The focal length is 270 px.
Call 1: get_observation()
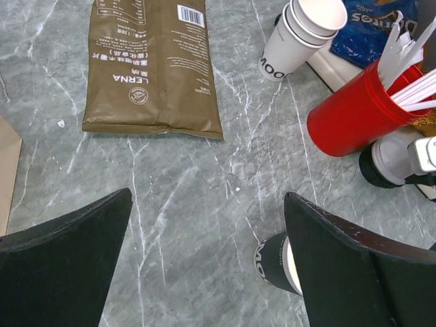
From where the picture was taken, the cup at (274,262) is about 302 mm away.
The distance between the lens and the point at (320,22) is 364 mm.
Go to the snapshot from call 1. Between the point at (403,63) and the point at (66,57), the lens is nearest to the point at (403,63).
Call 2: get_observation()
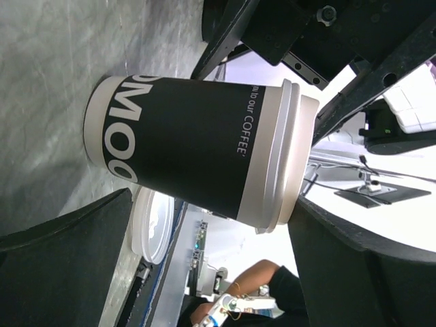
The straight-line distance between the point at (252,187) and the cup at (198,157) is 29 mm.
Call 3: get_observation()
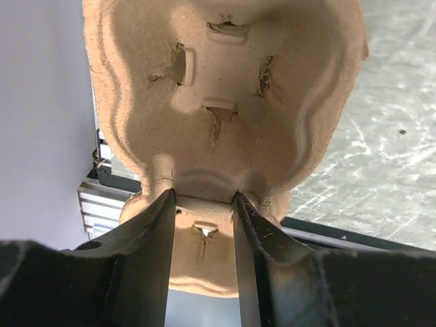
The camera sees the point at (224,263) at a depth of 164 mm.
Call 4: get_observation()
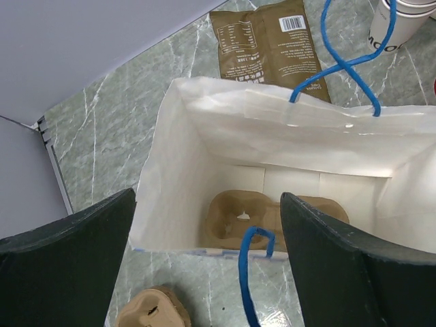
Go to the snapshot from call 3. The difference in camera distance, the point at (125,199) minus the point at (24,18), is 174 mm.
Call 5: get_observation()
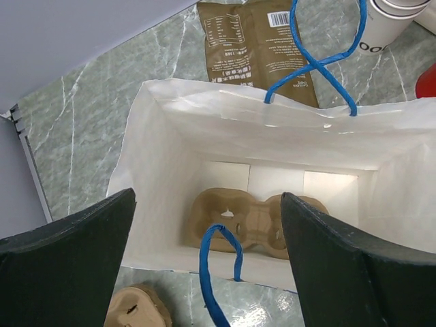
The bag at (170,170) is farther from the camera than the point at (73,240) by 268 mm.
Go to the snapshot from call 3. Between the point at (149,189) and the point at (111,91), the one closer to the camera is the point at (111,91).
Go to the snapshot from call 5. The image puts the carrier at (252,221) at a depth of 404 mm.
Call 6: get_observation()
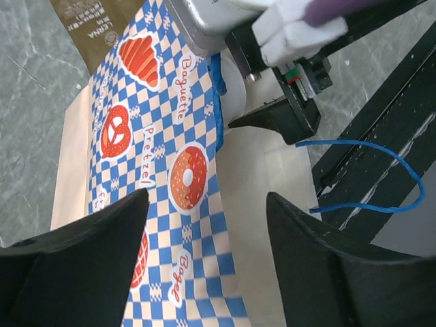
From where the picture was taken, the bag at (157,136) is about 227 mm away.
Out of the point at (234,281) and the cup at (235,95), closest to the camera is the point at (234,281).
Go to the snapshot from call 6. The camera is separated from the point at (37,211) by 495 mm.
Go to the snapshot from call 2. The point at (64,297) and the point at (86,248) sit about 18 mm from each other.
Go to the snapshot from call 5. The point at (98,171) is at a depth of 521 mm.
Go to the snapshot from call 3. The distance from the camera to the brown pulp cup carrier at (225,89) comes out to 153 mm.
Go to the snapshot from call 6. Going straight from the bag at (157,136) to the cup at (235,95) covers 86 mm.
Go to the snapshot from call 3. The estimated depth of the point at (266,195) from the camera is 136 mm.
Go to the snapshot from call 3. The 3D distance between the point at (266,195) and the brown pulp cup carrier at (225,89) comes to 64 mm.
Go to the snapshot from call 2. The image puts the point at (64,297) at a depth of 86 mm.
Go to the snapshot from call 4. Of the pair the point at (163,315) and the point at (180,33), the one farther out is the point at (180,33).
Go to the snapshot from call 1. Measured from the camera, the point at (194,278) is 342 mm away.
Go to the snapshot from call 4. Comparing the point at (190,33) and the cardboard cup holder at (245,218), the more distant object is the point at (190,33).
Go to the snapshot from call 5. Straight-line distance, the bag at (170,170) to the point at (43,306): 284 mm.
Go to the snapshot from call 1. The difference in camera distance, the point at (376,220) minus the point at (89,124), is 133 mm.
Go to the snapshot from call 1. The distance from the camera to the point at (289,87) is 507 mm.
